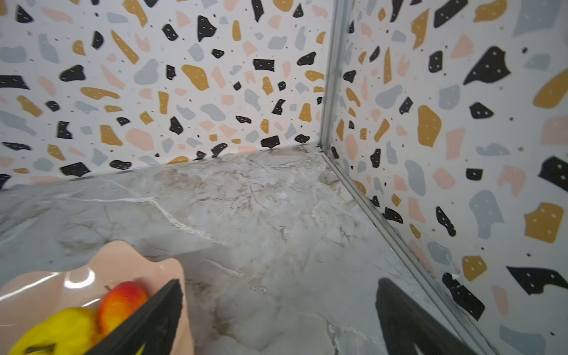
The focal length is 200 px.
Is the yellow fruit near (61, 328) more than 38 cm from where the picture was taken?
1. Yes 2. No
2.
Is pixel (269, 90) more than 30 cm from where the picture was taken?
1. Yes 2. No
1.
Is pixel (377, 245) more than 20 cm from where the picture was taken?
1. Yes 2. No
1.
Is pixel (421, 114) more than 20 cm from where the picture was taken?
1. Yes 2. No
1.
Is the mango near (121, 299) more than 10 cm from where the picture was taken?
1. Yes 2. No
1.
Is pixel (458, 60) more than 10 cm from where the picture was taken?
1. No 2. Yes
2.
